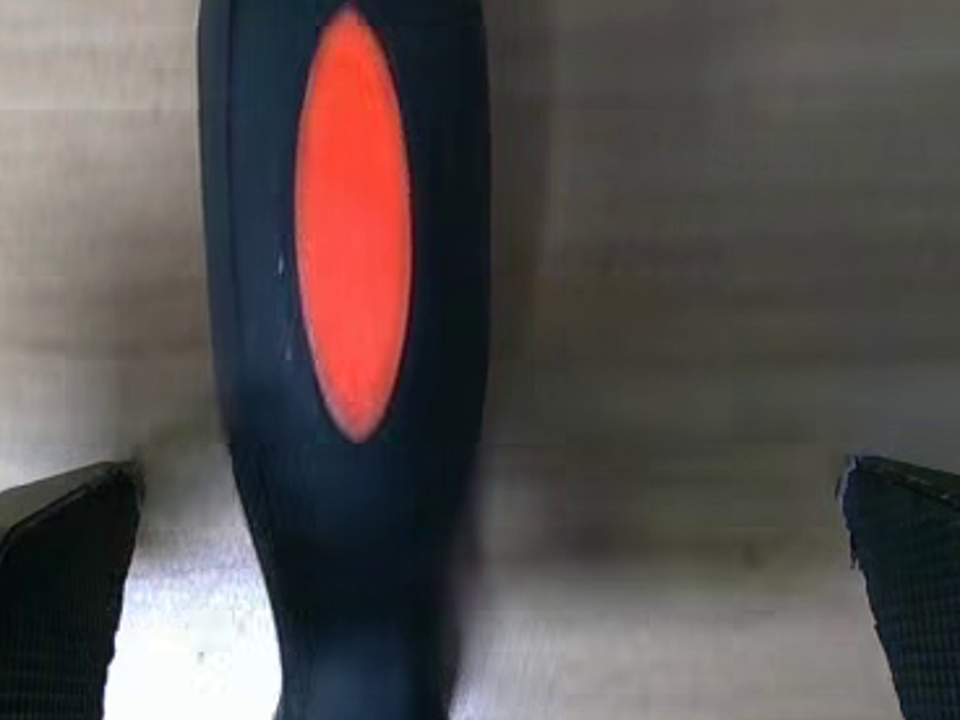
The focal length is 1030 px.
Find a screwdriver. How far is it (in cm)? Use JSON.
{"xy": [340, 376], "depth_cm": 8.6}
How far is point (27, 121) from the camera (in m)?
0.10
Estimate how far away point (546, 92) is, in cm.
10.1
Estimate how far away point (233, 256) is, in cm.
8.6
